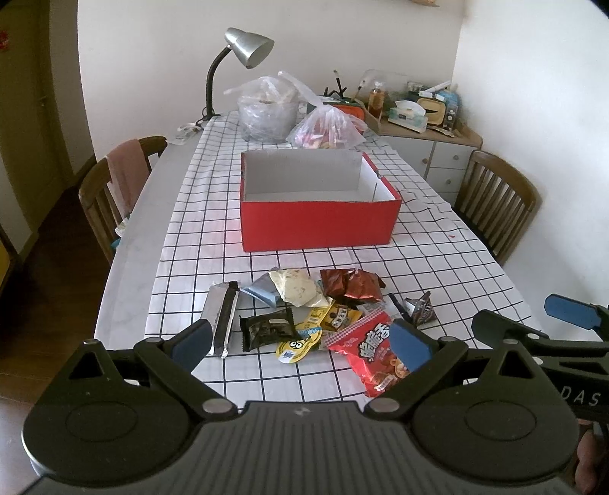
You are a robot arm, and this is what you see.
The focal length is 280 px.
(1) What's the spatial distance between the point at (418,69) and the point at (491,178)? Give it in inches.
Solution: 25.9 in
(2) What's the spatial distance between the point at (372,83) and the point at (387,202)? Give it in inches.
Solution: 35.1 in
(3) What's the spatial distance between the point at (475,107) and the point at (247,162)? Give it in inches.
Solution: 49.0 in
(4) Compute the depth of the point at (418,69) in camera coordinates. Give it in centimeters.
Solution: 113.4 cm
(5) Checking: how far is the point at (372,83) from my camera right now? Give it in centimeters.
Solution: 104.9 cm
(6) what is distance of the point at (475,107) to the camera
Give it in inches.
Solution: 43.5 in
